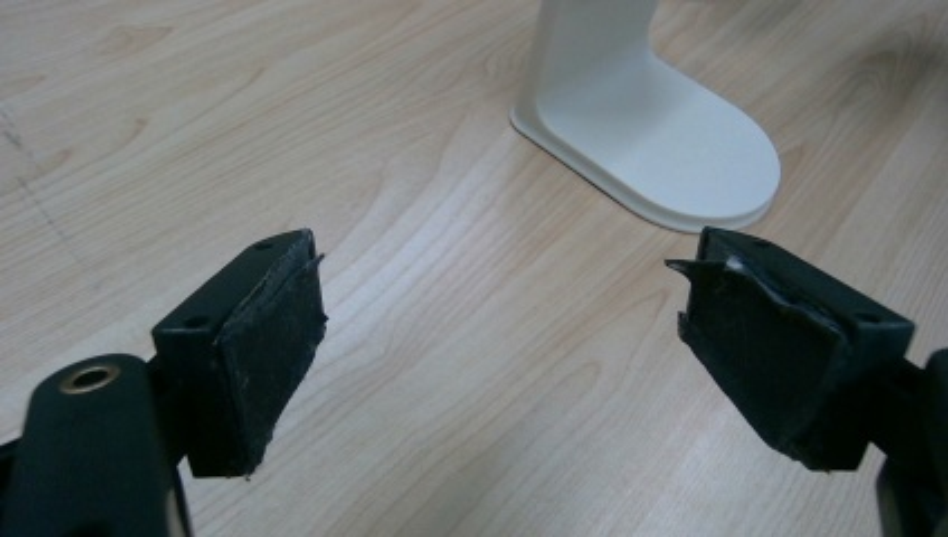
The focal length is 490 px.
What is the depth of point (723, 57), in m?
0.314
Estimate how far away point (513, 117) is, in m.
0.255
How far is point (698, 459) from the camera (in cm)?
17.0
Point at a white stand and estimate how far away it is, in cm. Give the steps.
Position in the image: (662, 144)
Opposite edges: (537, 29), (773, 199)
Size in pixels = √((773 − 537)² + (199 − 29)²) = 291 px
Actual size ≈ 13.9 cm
Distance from the camera = focal length × actual size ÷ size in pixels = 490 × 13.9 ÷ 291 = 23.4 cm
